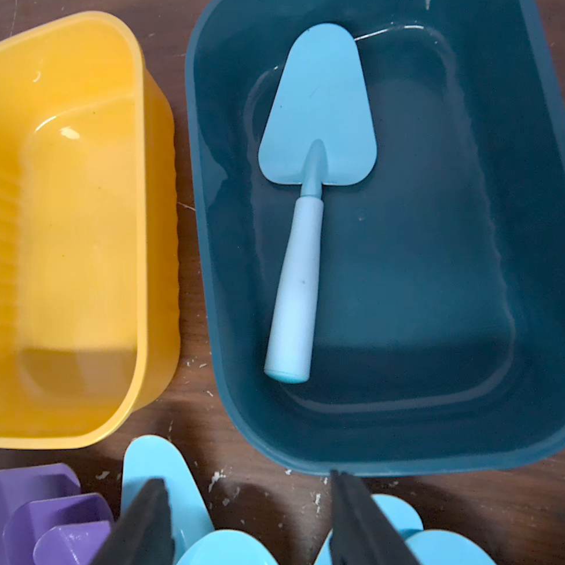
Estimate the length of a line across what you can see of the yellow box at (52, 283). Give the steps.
True size: about 25.1 cm
Opposite edges: (52, 22), (52, 448)
Size in pixels = 448 - 22 = 426 px
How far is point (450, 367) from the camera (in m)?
0.220
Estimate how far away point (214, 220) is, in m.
0.214
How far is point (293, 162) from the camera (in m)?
0.244
